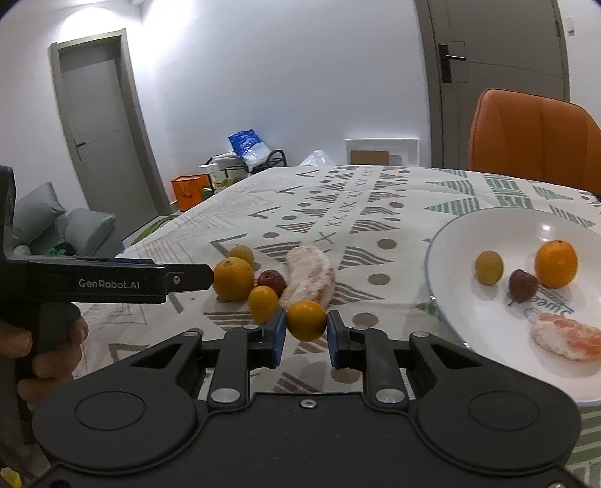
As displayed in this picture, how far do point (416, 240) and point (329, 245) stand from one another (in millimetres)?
86

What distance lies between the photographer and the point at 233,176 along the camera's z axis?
6.831 feet

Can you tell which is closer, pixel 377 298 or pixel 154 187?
pixel 377 298

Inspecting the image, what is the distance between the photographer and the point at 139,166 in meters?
2.356

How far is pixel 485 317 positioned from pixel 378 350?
0.134 m

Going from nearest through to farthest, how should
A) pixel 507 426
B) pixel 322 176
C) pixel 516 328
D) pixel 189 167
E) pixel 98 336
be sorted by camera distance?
pixel 507 426 → pixel 516 328 → pixel 98 336 → pixel 322 176 → pixel 189 167

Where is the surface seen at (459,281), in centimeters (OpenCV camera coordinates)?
(11.2, 2.5, 18.6)

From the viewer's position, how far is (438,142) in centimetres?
142.2

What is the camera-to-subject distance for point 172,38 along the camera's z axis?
172.2cm

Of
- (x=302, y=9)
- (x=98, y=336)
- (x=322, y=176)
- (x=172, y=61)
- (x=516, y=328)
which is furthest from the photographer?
(x=172, y=61)

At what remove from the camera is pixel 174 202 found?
8.733 feet

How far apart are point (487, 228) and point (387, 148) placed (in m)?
1.499

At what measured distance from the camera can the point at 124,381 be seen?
5.3cm

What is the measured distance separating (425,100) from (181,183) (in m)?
2.120

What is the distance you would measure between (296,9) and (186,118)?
4.473ft

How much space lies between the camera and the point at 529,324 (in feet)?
0.486

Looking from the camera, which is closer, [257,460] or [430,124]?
[257,460]

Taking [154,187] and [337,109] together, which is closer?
[337,109]

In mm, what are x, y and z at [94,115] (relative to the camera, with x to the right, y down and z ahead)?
(-1962, -1215, 1783)

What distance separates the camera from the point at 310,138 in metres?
1.782

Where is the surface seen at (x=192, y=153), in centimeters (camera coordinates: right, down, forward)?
(-107.3, -86.5, 232.3)

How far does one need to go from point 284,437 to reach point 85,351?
0.257 metres

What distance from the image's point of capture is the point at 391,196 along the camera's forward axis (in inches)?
14.01
